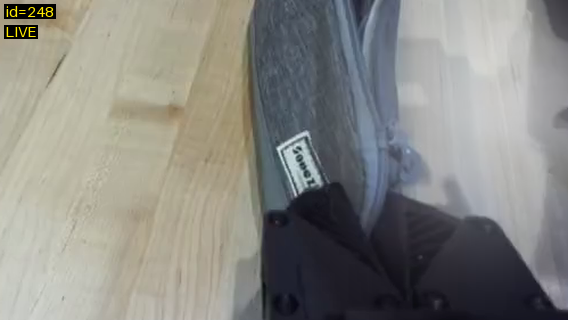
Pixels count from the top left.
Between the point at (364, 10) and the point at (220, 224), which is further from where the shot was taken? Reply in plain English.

Checking the point at (220, 224) against the point at (364, 10), the farther from the camera turns out to be the point at (220, 224).

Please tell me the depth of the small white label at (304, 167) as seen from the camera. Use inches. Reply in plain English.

The camera depth at the small white label at (304, 167) is 8.7 in.

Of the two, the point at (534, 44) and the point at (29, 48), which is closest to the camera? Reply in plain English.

Depth-wise, of the point at (534, 44) and the point at (29, 48), the nearer is the point at (29, 48).

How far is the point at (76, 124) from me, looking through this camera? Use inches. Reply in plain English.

From the lens, the point at (76, 124) is about 10.0 in away.

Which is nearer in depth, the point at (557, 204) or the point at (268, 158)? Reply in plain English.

Between the point at (557, 204) and the point at (268, 158), the one closer to the camera is the point at (268, 158).

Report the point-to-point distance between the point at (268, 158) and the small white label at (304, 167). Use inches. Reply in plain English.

Between the point at (268, 158) and the small white label at (304, 167), the distance is 1.2 in.

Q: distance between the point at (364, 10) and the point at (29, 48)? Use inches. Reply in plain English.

Going straight from the point at (364, 10) to the point at (29, 48) covers 8.9 in.

